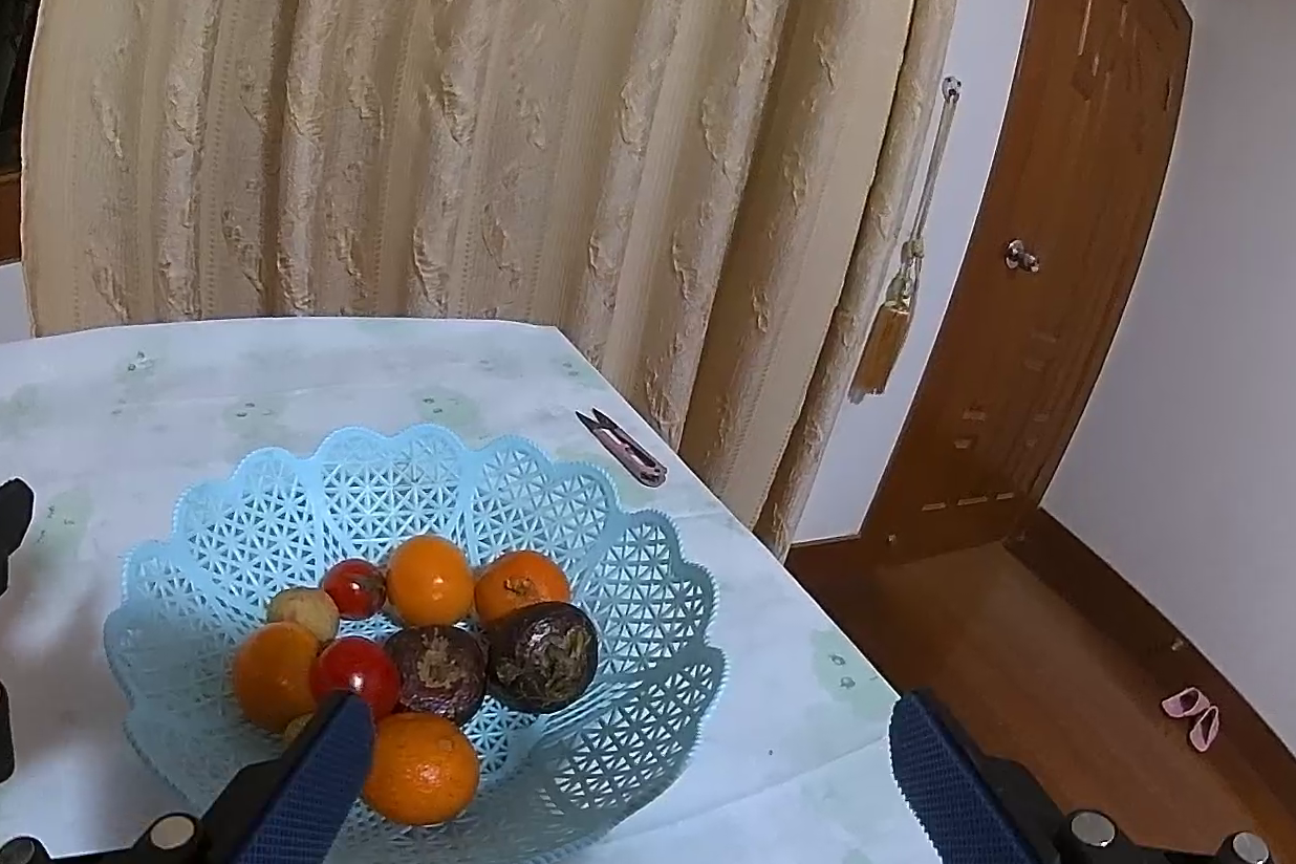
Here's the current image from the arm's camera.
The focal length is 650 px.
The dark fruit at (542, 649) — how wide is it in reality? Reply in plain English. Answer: The physical width of the dark fruit at (542, 649) comes out to 39 millimeters.
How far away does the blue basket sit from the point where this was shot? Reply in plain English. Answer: The estimated depth of the blue basket from the camera is 202 millimeters.
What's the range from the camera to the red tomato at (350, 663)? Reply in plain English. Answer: From the look of it, the red tomato at (350, 663) is 186 millimeters from the camera.
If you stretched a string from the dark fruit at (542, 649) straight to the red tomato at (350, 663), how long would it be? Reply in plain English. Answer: Taking depth into account, the dark fruit at (542, 649) and the red tomato at (350, 663) are 67 millimeters apart.
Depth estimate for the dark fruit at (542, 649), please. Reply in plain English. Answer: The dark fruit at (542, 649) appears at a camera distance of 221 millimeters.
